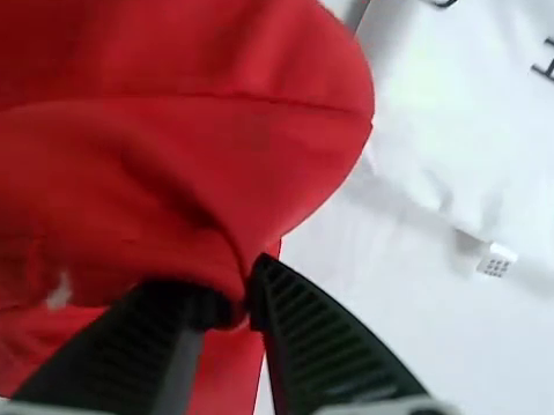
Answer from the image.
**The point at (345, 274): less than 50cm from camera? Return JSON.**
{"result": true}

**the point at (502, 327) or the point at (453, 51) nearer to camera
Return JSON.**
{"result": "point at (453, 51)"}

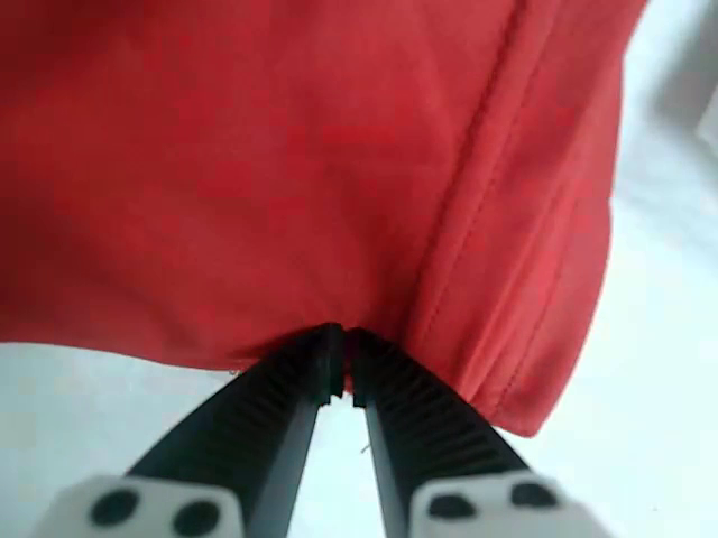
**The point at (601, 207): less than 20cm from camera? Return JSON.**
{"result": true}

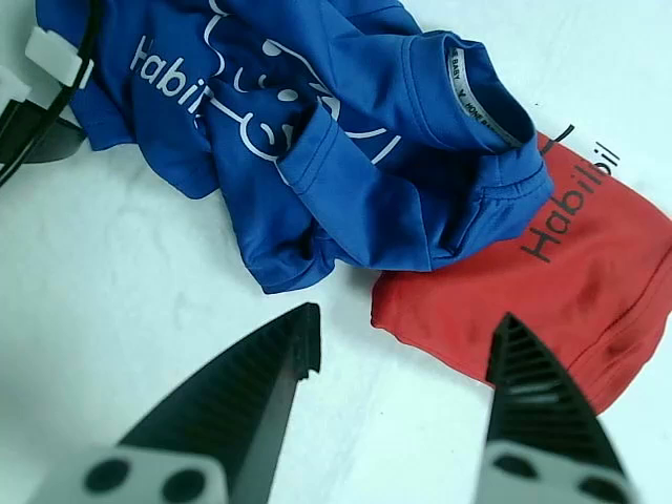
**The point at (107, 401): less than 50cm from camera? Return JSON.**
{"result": true}

